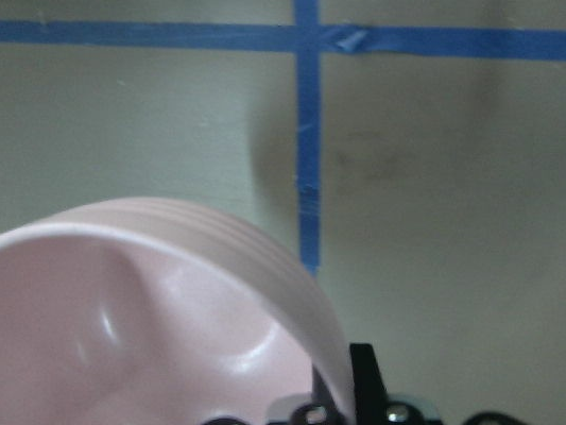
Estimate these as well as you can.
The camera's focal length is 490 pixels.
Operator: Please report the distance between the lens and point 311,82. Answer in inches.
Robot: 7.4 in.
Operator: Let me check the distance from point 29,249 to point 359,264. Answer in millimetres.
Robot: 130 mm.
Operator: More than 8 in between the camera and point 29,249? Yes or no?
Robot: No.
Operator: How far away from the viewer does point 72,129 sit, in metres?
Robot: 0.232 m.
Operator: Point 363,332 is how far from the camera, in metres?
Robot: 0.234 m.
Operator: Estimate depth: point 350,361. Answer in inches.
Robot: 5.5 in.
